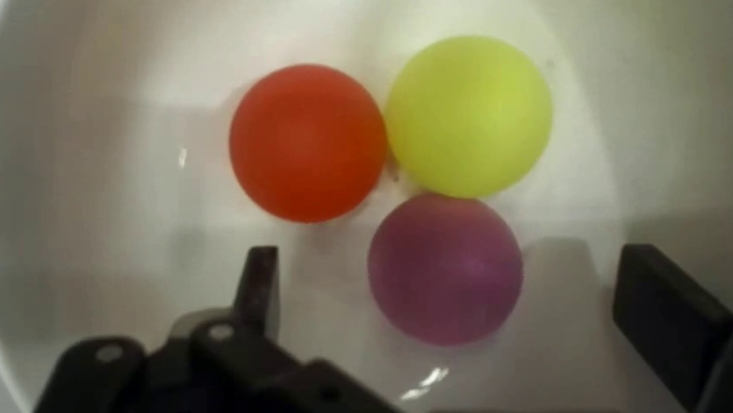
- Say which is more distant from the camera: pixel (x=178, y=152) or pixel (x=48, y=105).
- Pixel (x=178, y=152).
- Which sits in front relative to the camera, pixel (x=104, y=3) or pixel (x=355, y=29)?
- Pixel (x=104, y=3).
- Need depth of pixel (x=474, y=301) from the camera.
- 15.4 cm.
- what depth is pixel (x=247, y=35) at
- 16.3 cm.
